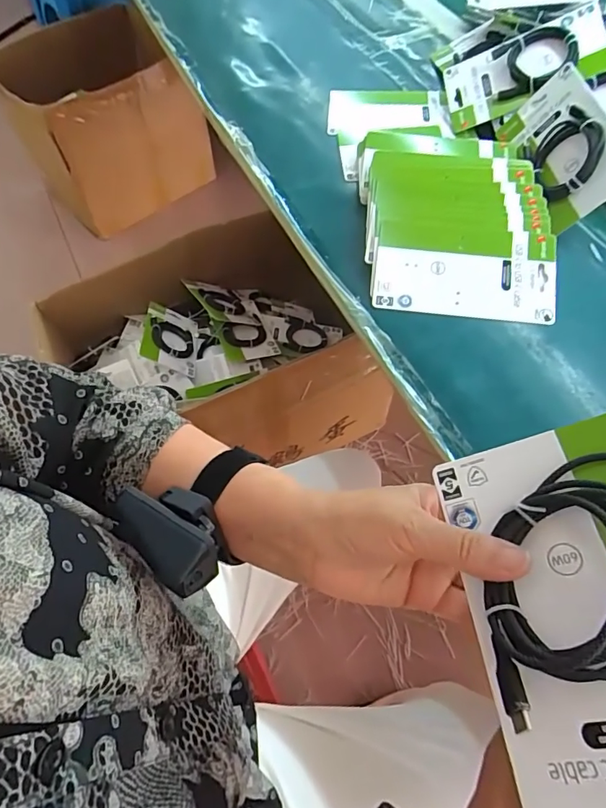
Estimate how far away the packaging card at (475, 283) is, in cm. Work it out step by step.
Endpoints: (371, 274), (555, 278)
Physical span ≈ 19.2 cm
Span in pixels = √((555 − 371)² + (278 − 274)²) = 184 px
Focal length ≈ 490 px
Depth = focal length × physical span / span in pixels = 490 × 19.2 / 184 = 51.1 cm
